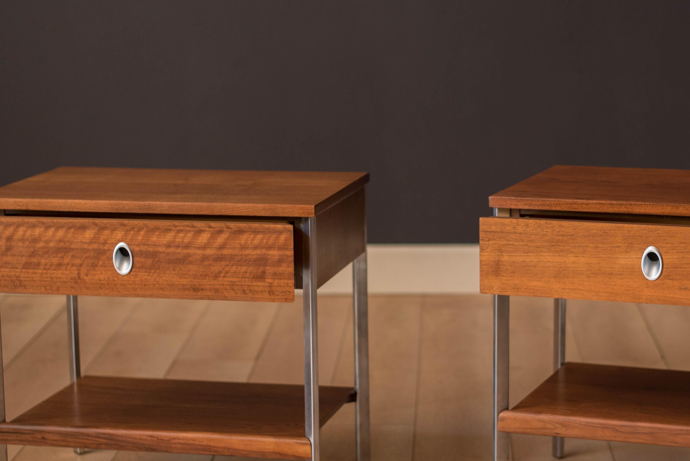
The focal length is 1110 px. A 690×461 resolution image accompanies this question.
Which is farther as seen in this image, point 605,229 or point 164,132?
point 164,132

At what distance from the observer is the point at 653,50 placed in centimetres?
316

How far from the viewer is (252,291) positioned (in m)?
1.60

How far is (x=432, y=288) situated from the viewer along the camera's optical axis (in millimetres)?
3308

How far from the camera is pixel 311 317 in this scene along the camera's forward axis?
1.61 metres

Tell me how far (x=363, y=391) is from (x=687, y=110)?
1681 millimetres

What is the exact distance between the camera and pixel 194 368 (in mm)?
2603

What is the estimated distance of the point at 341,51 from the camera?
3270 mm

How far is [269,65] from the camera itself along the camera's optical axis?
10.8 ft

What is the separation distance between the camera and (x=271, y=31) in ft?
10.8

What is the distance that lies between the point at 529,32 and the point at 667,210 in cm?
178

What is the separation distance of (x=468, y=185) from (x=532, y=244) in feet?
5.61

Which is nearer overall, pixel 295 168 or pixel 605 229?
pixel 605 229

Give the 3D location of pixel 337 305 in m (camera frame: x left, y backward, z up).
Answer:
(0.02, -3.21, -0.22)

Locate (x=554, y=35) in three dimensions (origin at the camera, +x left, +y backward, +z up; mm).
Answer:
(-603, -3184, 559)

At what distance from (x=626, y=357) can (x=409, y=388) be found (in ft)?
1.86

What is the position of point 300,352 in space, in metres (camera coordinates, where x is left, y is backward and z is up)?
(0.11, -2.72, -0.30)

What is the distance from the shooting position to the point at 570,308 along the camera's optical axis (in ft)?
10.1

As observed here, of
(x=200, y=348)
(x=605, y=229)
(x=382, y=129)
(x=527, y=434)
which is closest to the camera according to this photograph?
(x=605, y=229)

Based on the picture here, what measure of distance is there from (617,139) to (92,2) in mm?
1573

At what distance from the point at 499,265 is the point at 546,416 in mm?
249

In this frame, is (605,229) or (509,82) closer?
(605,229)

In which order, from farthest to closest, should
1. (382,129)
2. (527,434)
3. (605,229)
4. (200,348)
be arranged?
(382,129) → (200,348) → (527,434) → (605,229)
